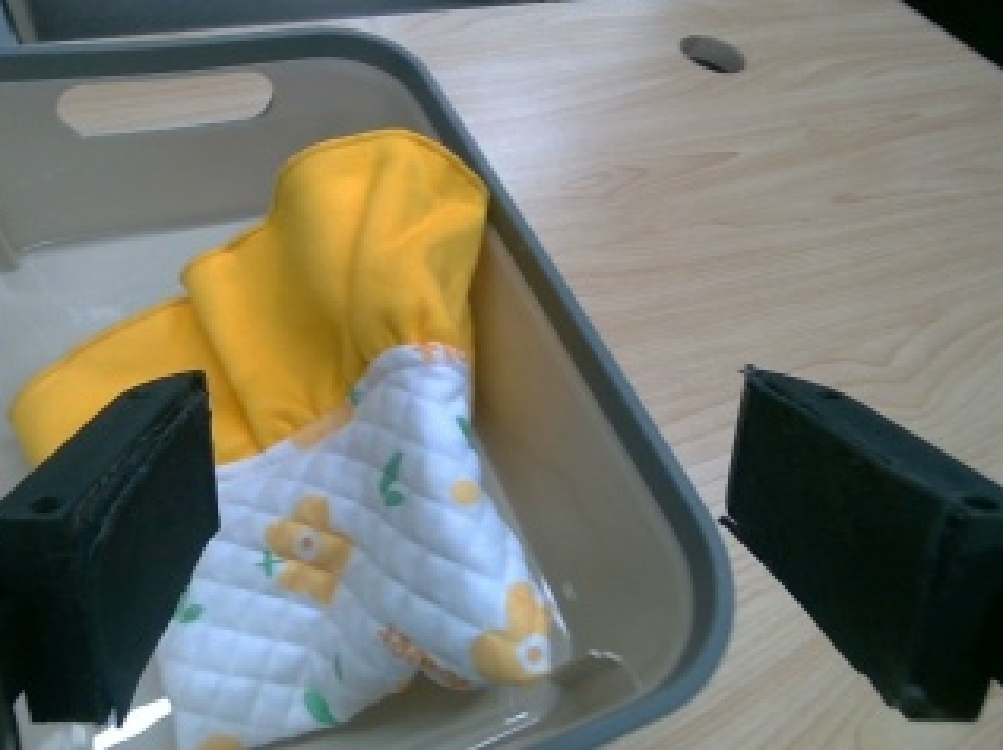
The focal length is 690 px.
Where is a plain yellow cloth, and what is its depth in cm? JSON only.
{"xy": [340, 283], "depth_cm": 20.2}
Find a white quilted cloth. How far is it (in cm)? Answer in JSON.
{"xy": [362, 587], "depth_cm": 18.4}
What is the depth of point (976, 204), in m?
0.425
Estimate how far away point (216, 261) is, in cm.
23.7
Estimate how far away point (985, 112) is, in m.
0.496
